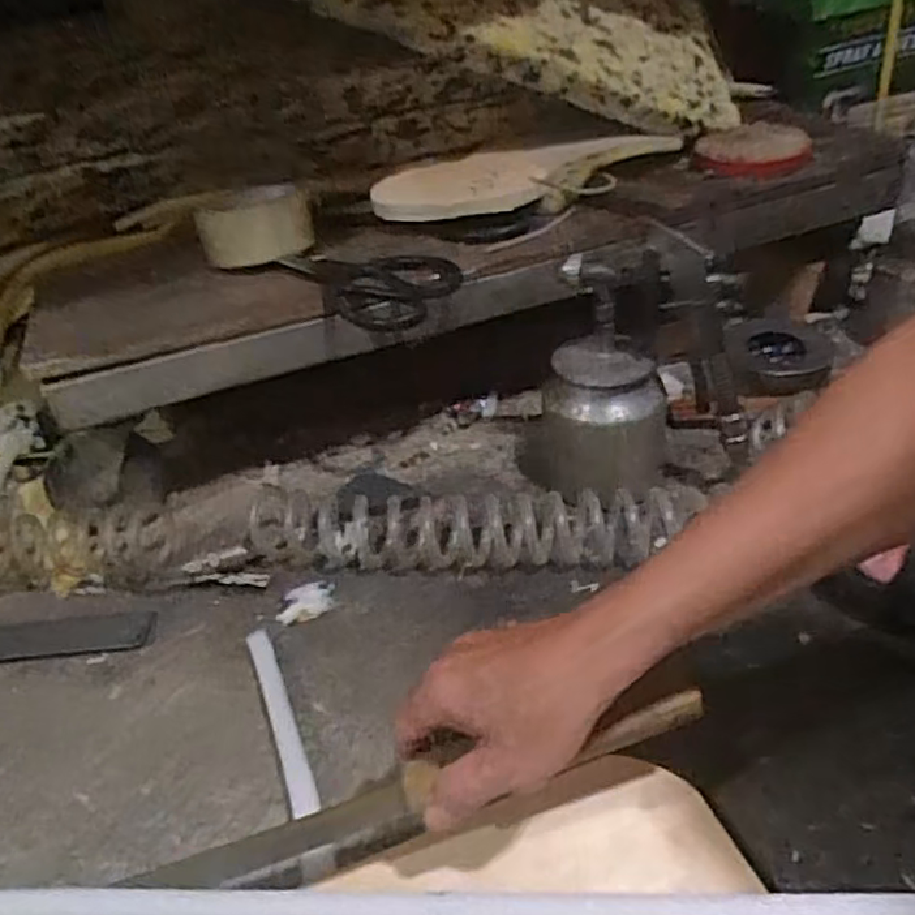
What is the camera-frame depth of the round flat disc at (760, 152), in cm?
78.2
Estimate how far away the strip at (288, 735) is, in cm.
55.2
